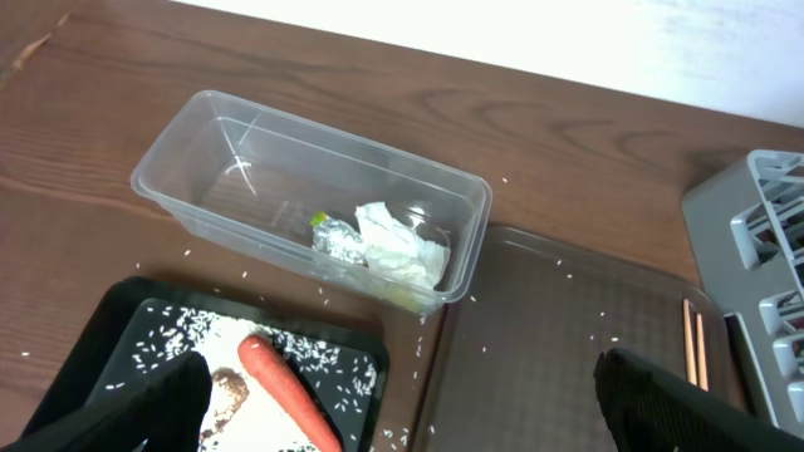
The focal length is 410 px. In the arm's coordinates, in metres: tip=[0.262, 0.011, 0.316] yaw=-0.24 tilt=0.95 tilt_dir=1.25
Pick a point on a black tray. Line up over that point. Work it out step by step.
Black tray: at (98, 365)
Spot straight below the gripper: (363, 423)
Gap right in the image ≈ -0.246 m
Gap up in the image ≈ 0.043 m
Image right, in the arm's axes = (cos(yaw), sin(yaw)) = (cos(-0.24), sin(-0.24)) = (0.971, -0.238)
Image up, in the arm's axes = (-sin(yaw), cos(yaw)) = (0.238, 0.971)
Move = gap right × image right + gap up × image up = -0.246 × (0.971, -0.238) + 0.043 × (0.238, 0.971) = (-0.229, 0.100) m
Target = tip + move = (0.262, 0.011) + (-0.229, 0.100) = (0.033, 0.111) m
Length of the move = √((-0.229)² + 0.100²) = 0.250 m
Lined up to begin with (within 0.02 m)? 0.250 ≥ 0.02, so no
